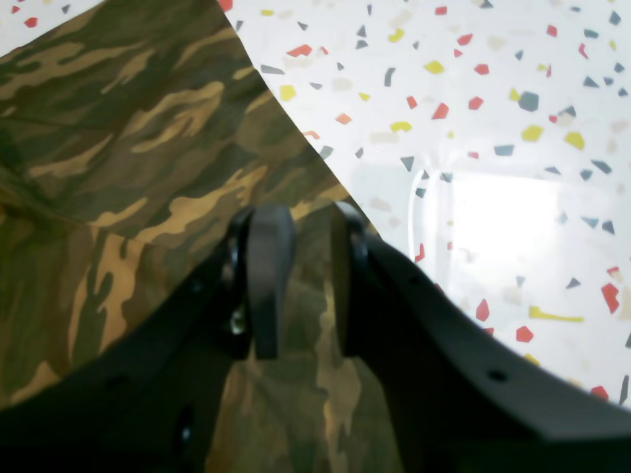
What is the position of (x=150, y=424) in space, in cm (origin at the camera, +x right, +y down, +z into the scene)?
(-2.5, 2.8, 5.3)

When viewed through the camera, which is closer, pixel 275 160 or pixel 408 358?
pixel 408 358

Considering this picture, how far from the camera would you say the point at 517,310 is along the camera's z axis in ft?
0.704

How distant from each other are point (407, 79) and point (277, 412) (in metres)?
0.223

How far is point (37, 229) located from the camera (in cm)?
21.7

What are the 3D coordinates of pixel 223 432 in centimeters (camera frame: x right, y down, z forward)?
(-5.1, 10.8, 19.5)

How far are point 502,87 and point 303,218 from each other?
0.161 meters

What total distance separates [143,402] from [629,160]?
0.305m

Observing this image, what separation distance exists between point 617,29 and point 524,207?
6.27 inches

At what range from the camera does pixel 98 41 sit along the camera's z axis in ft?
0.826

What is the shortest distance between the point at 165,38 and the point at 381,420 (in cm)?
28.5

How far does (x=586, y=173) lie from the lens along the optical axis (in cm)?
23.6

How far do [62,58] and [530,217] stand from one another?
335 mm

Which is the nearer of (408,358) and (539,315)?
(408,358)

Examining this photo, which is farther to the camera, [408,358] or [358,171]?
[358,171]

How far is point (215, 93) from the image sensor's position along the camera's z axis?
0.240m

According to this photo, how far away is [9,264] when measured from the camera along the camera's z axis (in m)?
0.212

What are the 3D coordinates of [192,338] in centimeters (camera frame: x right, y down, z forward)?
(-2.3, 1.9, 6.6)

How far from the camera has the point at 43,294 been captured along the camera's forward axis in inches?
8.19

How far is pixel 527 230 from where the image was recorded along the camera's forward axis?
22.5 centimetres

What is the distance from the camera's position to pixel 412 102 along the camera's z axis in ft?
0.789
